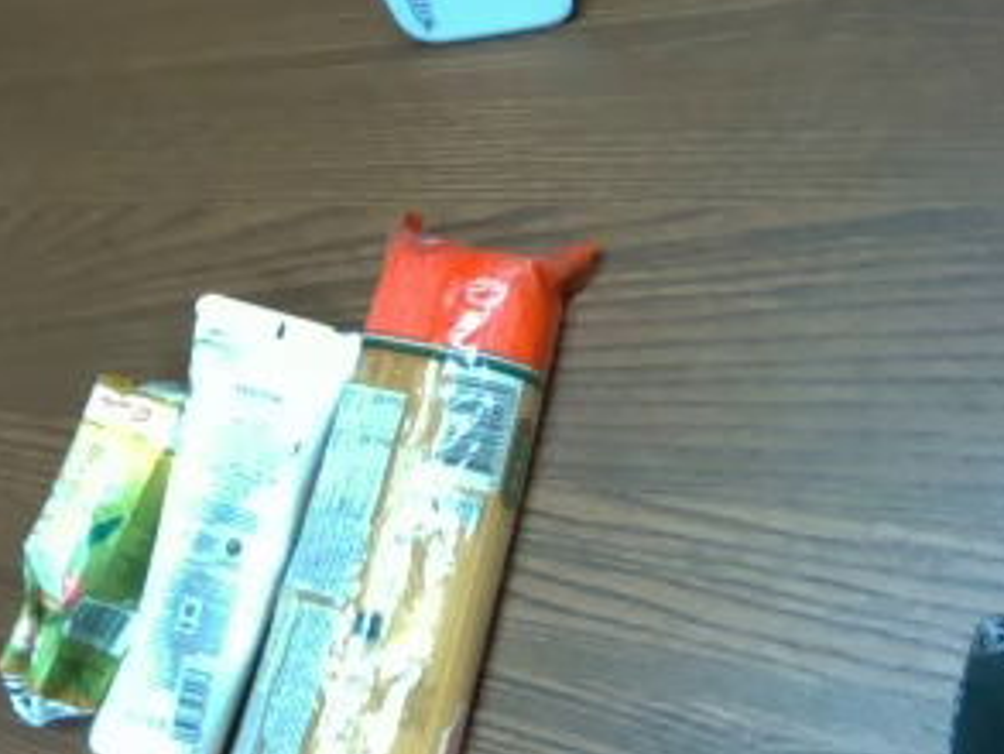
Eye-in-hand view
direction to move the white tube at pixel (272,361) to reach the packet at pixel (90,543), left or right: left
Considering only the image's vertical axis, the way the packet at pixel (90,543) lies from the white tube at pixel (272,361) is down.
